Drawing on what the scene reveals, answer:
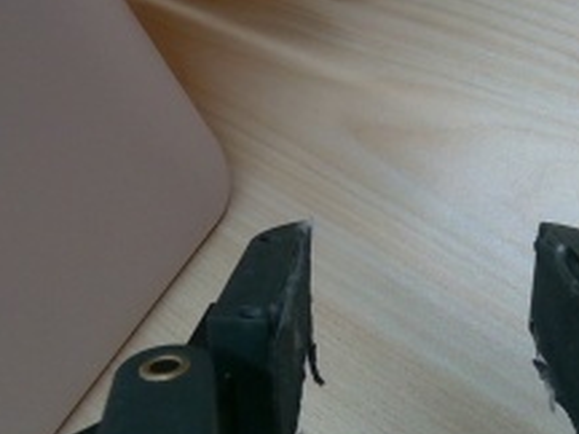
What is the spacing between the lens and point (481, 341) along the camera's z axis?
5.82 inches

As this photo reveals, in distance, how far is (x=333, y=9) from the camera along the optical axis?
22.2cm

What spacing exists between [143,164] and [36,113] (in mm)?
32

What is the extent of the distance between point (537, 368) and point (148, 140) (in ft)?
0.39

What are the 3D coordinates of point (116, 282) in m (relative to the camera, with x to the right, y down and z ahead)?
(-0.047, 0.018, 0.169)

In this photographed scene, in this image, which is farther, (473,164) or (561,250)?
(473,164)

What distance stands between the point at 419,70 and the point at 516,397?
0.11 meters

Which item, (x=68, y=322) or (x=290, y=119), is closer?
(x=68, y=322)

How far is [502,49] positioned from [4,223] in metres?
0.15

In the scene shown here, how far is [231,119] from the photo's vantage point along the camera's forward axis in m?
0.21

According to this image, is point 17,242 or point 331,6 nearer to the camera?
point 17,242

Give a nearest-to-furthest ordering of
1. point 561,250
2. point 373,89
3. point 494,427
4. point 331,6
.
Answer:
point 561,250
point 494,427
point 373,89
point 331,6

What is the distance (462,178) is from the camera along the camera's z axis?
0.17 m

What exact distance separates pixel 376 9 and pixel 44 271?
144 millimetres

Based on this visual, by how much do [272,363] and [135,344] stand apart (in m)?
0.12

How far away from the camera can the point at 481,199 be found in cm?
16.7

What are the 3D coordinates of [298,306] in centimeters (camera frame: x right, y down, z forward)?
(0.2, 1.4, 8.9)

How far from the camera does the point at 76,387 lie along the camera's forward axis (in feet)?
0.56

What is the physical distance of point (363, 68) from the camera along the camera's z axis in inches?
8.04

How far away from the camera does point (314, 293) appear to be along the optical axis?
6.67 inches

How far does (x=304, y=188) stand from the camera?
18.8cm

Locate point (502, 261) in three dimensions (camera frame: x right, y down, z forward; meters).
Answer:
(0.060, 0.012, 0.156)

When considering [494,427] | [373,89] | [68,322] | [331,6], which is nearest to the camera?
[494,427]
